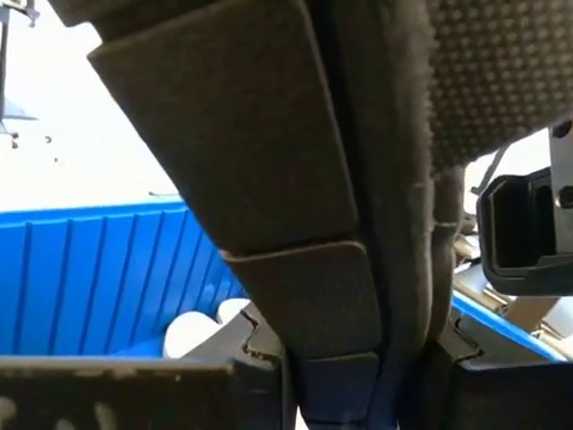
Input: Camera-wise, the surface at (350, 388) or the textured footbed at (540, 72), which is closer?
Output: The textured footbed at (540, 72)
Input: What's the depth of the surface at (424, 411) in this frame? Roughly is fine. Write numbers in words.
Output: Six centimetres
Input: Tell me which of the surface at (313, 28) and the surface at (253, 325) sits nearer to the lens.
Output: The surface at (313, 28)
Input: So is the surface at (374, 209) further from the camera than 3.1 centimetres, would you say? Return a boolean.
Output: True
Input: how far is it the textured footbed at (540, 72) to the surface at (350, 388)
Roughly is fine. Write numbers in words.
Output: Six centimetres
